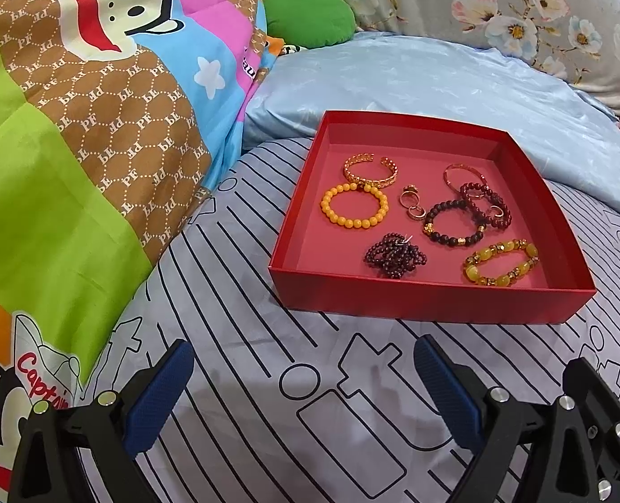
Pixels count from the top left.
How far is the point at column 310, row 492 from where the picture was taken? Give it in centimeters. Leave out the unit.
11.4
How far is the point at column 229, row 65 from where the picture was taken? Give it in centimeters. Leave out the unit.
32.3
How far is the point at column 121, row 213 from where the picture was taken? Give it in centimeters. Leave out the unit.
20.6
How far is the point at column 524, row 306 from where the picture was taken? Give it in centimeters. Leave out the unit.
14.2
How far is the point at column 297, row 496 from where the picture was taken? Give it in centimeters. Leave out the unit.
11.3
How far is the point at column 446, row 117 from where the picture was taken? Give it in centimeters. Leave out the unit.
31.4
